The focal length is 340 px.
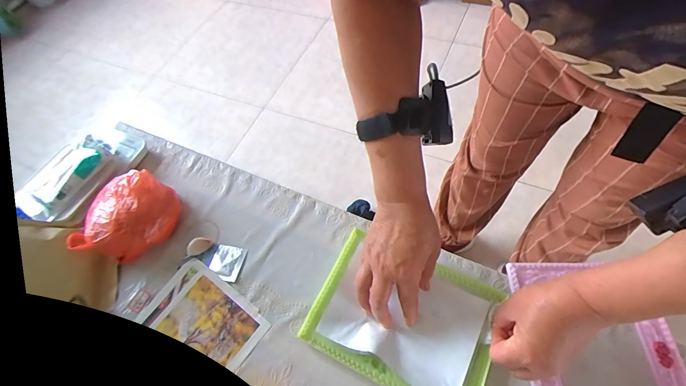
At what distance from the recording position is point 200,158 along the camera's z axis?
590mm

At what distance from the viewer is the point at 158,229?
503 millimetres

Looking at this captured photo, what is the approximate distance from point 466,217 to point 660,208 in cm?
54.9

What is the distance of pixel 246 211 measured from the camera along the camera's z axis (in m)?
0.529

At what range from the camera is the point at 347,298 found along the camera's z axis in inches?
16.95

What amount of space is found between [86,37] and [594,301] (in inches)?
113.29

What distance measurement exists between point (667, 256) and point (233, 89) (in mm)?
1479

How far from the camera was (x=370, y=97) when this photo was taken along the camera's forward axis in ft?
1.097

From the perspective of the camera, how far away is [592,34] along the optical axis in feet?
0.617

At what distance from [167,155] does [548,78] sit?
61.2cm

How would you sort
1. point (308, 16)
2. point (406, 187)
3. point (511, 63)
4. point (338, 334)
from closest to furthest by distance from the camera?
point (406, 187) < point (338, 334) < point (511, 63) < point (308, 16)

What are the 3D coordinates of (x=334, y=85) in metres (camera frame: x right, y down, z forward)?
(-0.035, -0.434, 1.376)

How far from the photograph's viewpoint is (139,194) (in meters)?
0.500

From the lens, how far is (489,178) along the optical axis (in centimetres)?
68.5

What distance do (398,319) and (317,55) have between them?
1302 millimetres

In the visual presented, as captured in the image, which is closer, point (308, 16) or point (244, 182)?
point (244, 182)

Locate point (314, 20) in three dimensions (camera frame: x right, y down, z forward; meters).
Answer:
(-0.132, -0.799, 1.581)

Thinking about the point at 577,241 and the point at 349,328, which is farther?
the point at 577,241

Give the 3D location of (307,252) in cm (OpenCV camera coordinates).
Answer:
(-5.0, 8.4, 48.0)

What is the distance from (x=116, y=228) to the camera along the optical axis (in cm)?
47.9

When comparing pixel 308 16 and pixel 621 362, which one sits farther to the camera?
pixel 308 16

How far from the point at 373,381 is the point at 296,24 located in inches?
63.03

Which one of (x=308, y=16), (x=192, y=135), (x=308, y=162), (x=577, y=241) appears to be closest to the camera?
(x=577, y=241)
